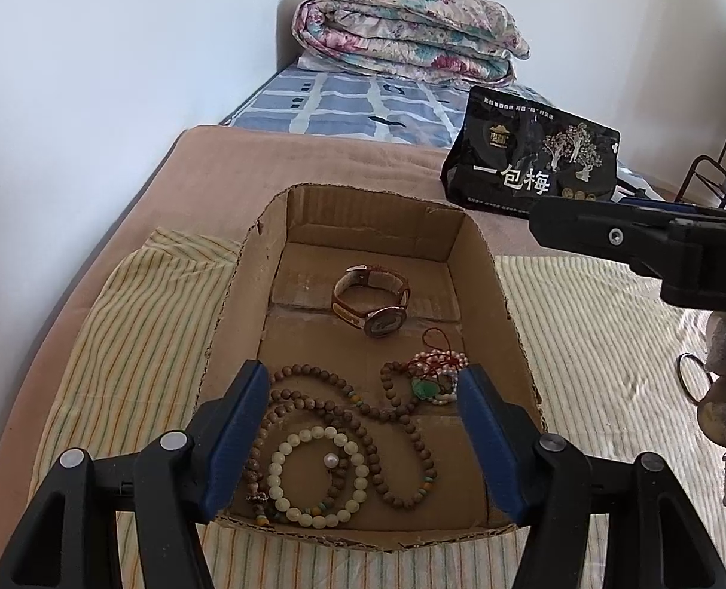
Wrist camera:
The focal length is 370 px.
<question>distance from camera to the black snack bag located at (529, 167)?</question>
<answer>404 millimeters</answer>
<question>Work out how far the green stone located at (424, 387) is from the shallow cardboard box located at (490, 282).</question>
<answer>90 millimeters</answer>
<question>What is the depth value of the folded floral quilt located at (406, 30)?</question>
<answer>885 millimeters</answer>
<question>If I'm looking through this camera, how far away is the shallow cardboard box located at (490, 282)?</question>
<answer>258 millimeters</answer>
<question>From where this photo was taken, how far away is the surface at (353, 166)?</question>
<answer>480 millimeters</answer>
